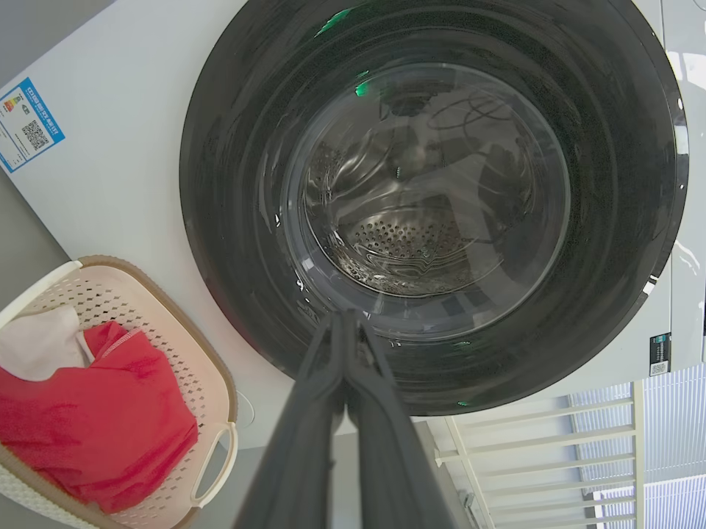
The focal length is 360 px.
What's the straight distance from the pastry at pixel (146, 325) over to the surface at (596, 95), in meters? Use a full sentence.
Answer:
I can't tell, because I don't see any pastry.
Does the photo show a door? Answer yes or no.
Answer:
Yes
